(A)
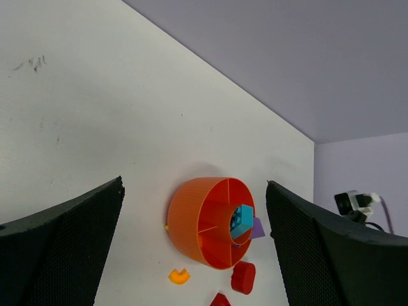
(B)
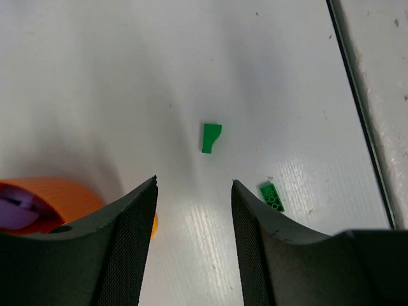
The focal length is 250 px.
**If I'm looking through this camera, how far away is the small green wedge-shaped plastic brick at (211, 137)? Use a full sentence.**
Measured from the camera, the small green wedge-shaped plastic brick at (211, 137) is 26.7 cm away.

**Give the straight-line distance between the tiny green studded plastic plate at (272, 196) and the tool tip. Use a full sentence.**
From the fingertips, the distance to the tiny green studded plastic plate at (272, 196) comes to 14.7 cm.

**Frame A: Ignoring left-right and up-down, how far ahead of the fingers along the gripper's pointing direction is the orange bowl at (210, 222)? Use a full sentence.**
For the fingertips to be even with the orange bowl at (210, 222), the arm must advance 8.8 cm.

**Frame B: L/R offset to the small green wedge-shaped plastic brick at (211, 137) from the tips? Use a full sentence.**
The arm's lateral step to align the jaws with the small green wedge-shaped plastic brick at (211, 137) is 1.3 cm to the right.

